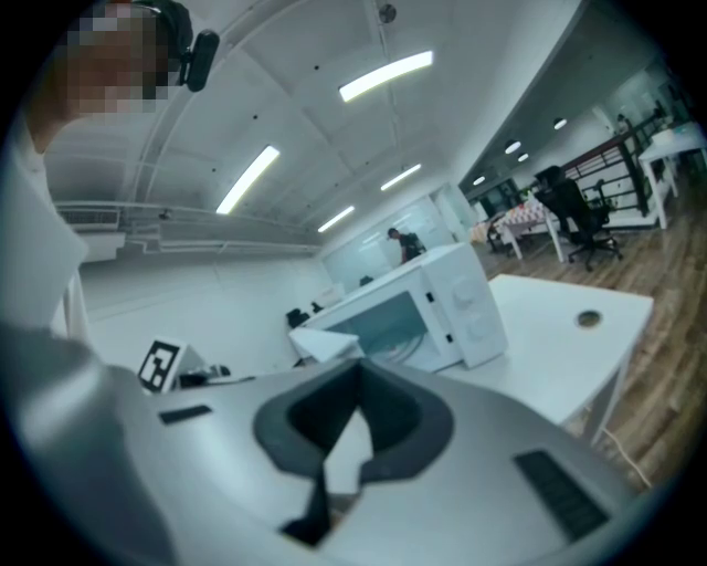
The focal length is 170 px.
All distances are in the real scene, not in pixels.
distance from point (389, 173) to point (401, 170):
0.39 metres
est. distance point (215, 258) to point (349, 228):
4.02 metres
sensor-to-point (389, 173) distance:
4.74 metres
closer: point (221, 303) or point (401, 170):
Point (221, 303)
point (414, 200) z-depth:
4.90 metres
